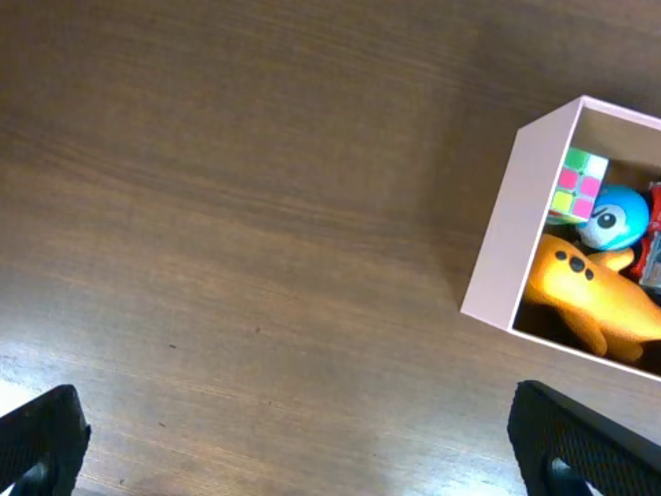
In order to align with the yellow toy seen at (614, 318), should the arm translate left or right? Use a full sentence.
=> The side of the gripper that the yellow toy seen at (614, 318) is on is the right.
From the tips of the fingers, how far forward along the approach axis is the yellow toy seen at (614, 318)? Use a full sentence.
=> The axial distance from the jaws to the yellow toy seen at (614, 318) is 23.3 centimeters.
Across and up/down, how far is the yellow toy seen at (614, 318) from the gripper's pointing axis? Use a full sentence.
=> The in-plane displacement from the gripper axis to the yellow toy seen at (614, 318) amounts to 25.7 centimeters right and 14.1 centimeters down.
